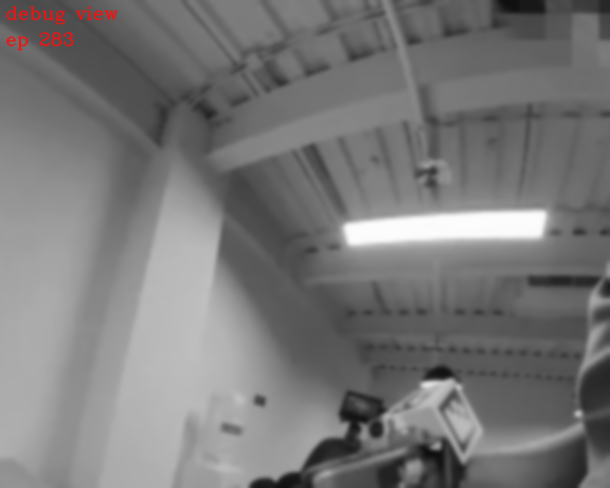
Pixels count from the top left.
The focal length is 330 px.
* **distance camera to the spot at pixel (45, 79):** 1.39 metres
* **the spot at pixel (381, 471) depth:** 0.25 metres
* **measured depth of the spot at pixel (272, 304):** 3.25 metres
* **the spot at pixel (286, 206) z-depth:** 3.15 metres
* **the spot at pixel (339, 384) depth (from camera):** 5.02 metres
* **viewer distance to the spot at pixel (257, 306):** 2.97 metres
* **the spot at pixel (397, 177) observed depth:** 2.78 metres
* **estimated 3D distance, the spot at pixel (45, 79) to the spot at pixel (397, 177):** 2.35 metres
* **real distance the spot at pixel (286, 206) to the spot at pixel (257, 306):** 0.91 metres
